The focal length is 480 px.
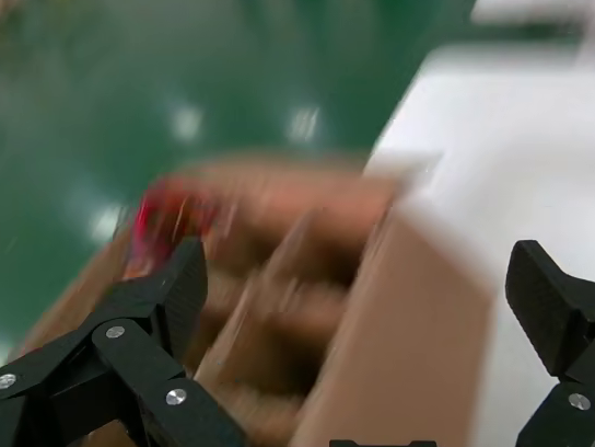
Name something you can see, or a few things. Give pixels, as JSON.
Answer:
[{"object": "box", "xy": [393, 333]}]

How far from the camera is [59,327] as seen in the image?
1.363 ft

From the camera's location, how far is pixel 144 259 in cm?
45.5

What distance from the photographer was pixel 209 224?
0.45 m

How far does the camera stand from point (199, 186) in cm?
46.4
